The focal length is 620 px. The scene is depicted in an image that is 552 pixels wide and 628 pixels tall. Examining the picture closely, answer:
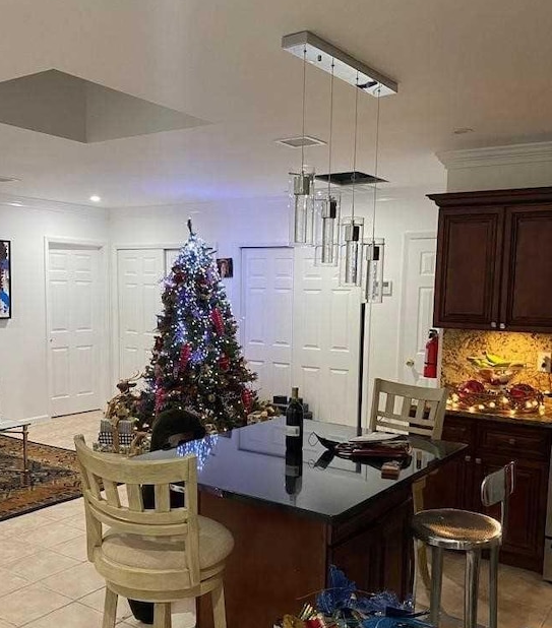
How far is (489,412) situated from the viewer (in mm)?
3900

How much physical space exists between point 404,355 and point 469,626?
3.81 metres

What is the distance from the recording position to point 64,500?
4.74 m

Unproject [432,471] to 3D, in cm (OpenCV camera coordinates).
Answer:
(66, 66, 261)

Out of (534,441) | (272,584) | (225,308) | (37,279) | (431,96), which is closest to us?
(272,584)

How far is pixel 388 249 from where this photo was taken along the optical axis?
20.4ft

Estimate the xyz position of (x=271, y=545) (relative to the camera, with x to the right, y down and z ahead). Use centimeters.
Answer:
(-2, 89, 239)

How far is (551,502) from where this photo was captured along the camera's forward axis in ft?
11.8

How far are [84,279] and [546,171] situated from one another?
5743 millimetres

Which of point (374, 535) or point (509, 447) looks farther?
point (509, 447)

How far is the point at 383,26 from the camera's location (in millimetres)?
2230

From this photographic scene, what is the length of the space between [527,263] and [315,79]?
1.98m

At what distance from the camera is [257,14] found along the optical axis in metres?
2.13

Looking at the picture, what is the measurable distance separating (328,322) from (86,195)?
9.95 feet

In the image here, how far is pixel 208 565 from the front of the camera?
2.13m

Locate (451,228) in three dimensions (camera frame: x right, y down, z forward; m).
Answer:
(1.20, -0.59, 4.20)

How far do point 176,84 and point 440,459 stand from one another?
210cm

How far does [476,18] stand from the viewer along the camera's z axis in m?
2.15

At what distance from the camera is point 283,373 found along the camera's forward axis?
275 inches

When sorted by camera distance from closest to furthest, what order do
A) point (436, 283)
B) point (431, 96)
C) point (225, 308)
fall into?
point (431, 96), point (436, 283), point (225, 308)

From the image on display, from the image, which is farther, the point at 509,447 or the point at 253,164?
the point at 253,164

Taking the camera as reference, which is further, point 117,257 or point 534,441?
point 117,257

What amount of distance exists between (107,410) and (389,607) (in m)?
5.13
